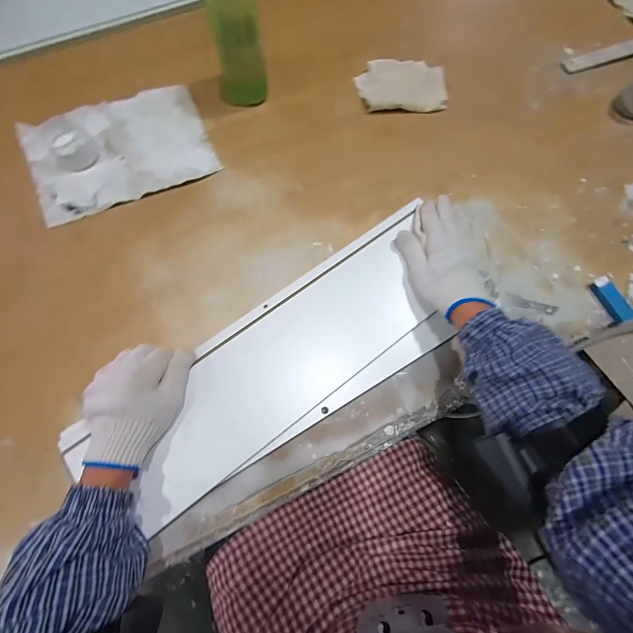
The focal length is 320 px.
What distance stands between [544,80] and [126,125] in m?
0.767

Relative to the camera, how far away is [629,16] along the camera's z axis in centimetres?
68.8

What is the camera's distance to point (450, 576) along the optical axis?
0.381m

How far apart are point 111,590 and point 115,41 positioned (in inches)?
32.36

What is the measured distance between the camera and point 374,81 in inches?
22.99

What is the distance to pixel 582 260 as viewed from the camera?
0.498 meters

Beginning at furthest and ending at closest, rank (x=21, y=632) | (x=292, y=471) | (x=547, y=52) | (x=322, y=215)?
(x=547, y=52) > (x=322, y=215) > (x=292, y=471) > (x=21, y=632)

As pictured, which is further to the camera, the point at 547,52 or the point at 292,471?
the point at 547,52

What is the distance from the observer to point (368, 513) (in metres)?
0.440

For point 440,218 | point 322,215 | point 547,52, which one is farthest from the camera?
point 547,52

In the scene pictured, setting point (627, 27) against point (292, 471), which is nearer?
point (292, 471)

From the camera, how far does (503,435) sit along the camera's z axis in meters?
0.307

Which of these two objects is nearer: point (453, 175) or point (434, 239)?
point (434, 239)

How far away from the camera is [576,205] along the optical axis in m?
0.535

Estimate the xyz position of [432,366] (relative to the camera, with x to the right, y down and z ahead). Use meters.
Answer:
(0.157, 0.068, 0.437)

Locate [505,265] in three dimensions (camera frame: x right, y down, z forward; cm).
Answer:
(28.7, -7.7, 49.1)

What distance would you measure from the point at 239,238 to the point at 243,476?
33.1cm

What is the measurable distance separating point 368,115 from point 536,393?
1.691 feet

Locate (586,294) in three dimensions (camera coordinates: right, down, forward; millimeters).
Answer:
(395, -32, 474)

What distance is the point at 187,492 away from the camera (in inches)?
13.87

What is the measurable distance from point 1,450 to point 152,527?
229 mm

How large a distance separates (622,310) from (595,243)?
12.0 centimetres

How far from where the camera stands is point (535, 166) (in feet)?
1.835
